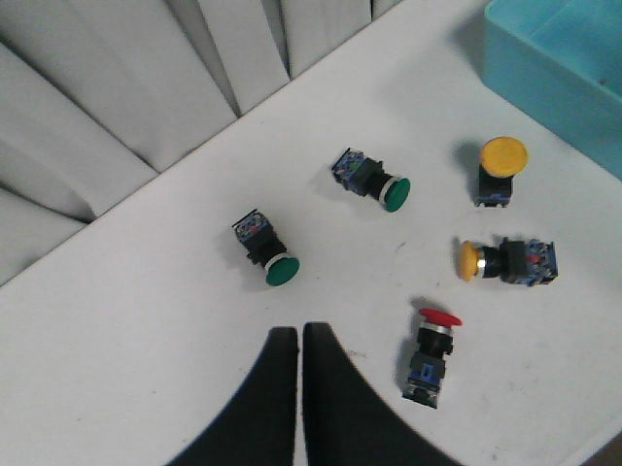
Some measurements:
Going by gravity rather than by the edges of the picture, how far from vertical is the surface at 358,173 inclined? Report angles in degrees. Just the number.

87

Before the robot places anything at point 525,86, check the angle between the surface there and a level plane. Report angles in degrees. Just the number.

86

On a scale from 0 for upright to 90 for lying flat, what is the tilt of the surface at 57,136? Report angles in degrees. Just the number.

9

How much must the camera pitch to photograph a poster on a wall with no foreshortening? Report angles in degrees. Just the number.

66

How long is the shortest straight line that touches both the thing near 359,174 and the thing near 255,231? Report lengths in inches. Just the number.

3.3

